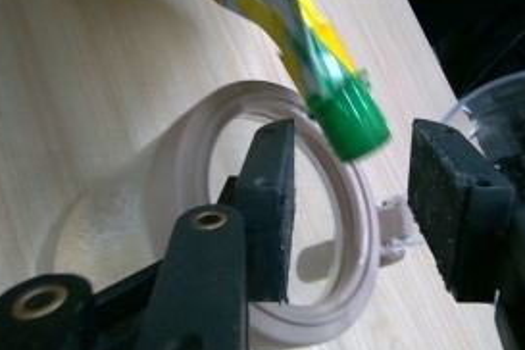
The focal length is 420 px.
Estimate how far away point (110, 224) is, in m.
0.176
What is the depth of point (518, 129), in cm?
15.3
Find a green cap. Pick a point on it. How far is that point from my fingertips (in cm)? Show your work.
Where the fingertips would meet: at (349, 151), depth ≈ 11.2 cm
Green cap: at (347, 114), depth ≈ 10.5 cm
Forward = object depth - fingertip depth = 10.5 - 11.2 = -0.7 cm
Right of the fingertips ≈ -0.1 cm
Down from the fingertips ≈ -1.0 cm
Straight-line distance = sqrt(forward^2 + right^2 + down^2) = sqrt((-0.7)^2 + (-0.1)^2 + (-1.0)^2) = 1.2 cm
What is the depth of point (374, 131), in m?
0.106
